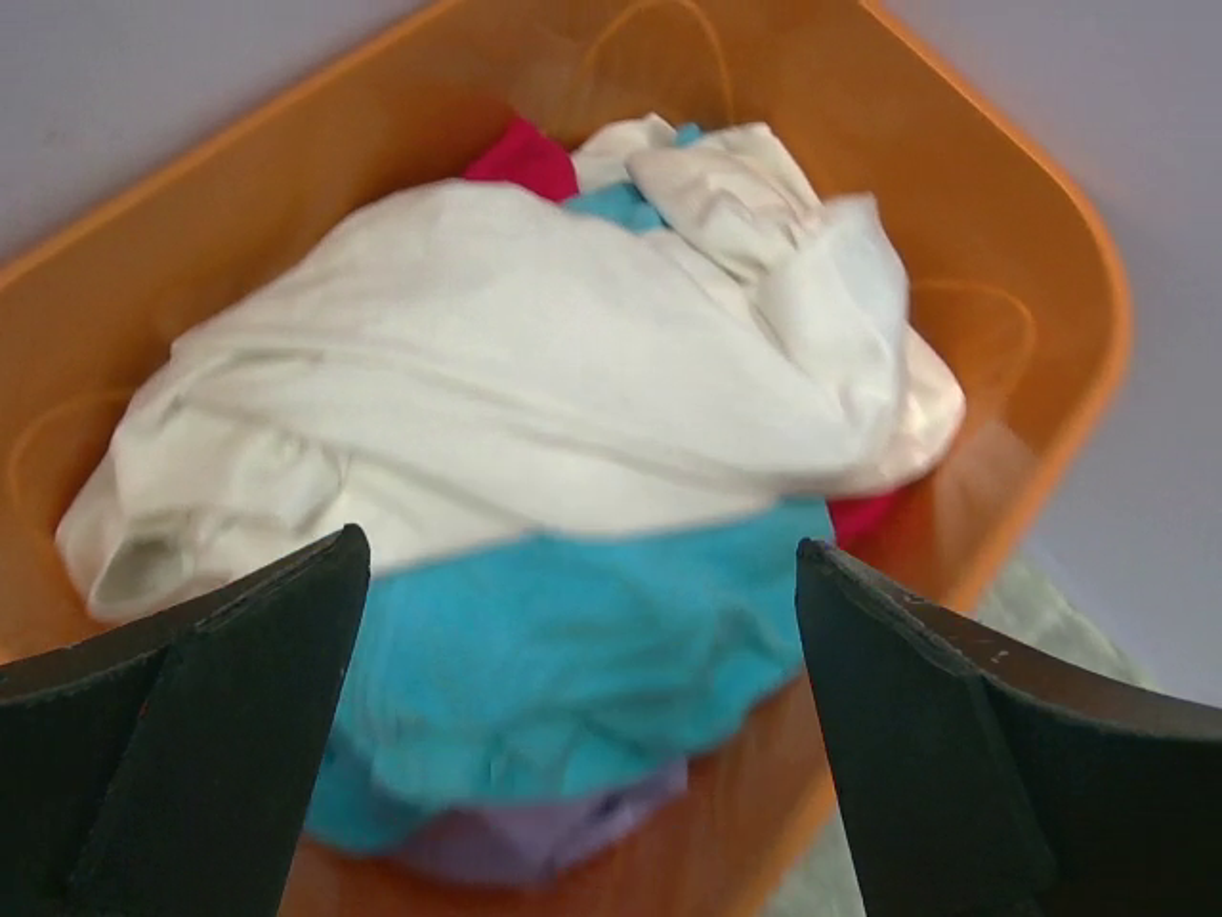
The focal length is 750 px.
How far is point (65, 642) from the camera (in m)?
0.223
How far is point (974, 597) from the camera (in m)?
0.241
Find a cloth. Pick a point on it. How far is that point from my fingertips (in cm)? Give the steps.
Where the fingertips would meet: pixel (578, 552), depth ≈ 14.9 cm
Cloth: pixel (520, 845), depth ≈ 22.6 cm
Forward = object depth - fingertip depth = 22.6 - 14.9 = 7.7 cm
Right of the fingertips ≈ -2.1 cm
Down from the fingertips ≈ 9.8 cm
Total distance = √(forward² + right² + down²) = √(7.7² + (-2.1)² + 9.8²) = 12.6 cm
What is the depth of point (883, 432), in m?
0.281
